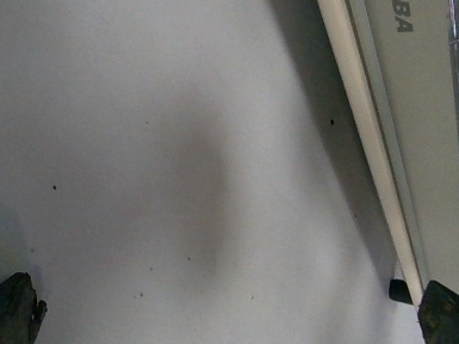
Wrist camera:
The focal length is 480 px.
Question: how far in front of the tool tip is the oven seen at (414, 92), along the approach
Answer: 9.3 centimeters

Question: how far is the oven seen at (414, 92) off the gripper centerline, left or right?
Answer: Right 7.8 centimeters

